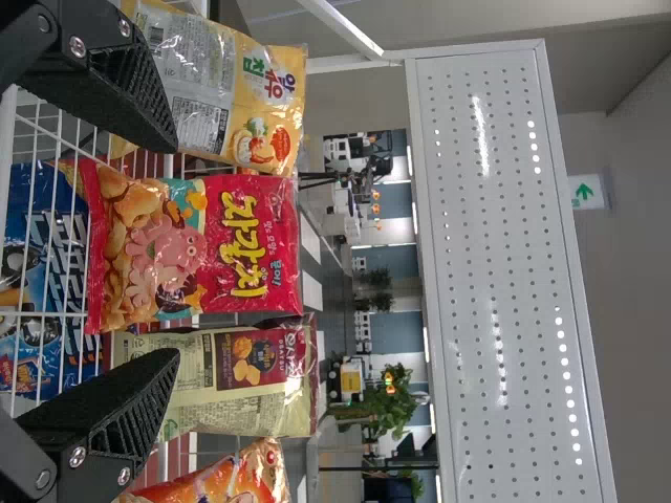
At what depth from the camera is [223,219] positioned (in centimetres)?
46.8

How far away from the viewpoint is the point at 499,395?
0.477 m

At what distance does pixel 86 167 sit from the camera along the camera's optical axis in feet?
1.363

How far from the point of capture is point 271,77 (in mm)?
520

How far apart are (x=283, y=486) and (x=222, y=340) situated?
205mm

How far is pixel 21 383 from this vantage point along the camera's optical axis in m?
0.446

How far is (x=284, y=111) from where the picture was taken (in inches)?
21.16

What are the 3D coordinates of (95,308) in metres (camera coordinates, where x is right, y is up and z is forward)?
(-0.238, -0.058, 0.400)

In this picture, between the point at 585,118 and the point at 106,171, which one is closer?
the point at 106,171

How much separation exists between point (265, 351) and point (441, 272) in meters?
0.230

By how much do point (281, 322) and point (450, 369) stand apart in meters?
0.210

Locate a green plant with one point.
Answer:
(390, 403)

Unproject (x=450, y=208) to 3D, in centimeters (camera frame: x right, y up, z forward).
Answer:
(13.7, 5.1, 51.6)

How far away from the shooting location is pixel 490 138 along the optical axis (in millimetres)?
523

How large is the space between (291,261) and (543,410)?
33.9 cm

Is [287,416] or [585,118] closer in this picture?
[287,416]

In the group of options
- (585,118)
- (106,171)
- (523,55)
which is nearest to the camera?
(106,171)

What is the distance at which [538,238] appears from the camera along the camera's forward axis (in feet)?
1.630
